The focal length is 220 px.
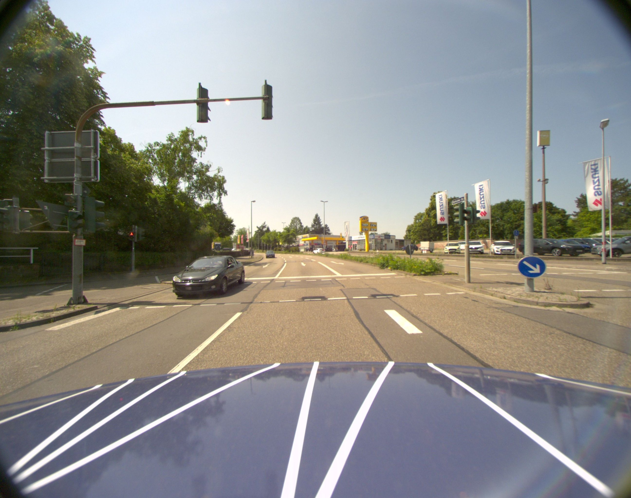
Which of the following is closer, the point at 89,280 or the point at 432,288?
the point at 432,288

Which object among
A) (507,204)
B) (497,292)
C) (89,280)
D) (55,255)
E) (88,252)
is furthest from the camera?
(507,204)

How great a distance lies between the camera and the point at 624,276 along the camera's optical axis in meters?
9.96

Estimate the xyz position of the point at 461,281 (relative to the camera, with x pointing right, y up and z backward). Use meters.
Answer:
(6.24, -1.31, -9.56)

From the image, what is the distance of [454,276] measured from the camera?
1108cm

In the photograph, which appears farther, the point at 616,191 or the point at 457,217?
the point at 616,191

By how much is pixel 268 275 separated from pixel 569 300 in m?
12.8

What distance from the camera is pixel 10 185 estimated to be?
1220 cm

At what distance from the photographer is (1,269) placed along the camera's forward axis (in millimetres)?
11559

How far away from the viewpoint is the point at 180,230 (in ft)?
65.6

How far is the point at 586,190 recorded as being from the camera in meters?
17.9

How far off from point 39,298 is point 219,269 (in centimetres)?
707

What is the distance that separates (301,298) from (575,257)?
982 inches

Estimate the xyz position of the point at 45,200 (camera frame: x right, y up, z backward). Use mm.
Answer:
(-16647, 3156, -13585)

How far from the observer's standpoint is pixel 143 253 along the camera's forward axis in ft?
59.2

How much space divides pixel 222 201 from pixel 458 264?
25.0 metres

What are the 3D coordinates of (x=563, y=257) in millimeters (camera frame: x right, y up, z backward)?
(21268, -494, -19119)

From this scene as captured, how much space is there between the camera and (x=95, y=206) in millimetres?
7095

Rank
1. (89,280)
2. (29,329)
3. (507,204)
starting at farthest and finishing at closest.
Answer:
1. (507,204)
2. (89,280)
3. (29,329)

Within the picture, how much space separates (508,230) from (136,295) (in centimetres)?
10040

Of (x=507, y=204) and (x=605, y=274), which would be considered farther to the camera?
(x=507, y=204)

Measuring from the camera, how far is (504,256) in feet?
70.2

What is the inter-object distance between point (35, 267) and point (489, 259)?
34.1 m
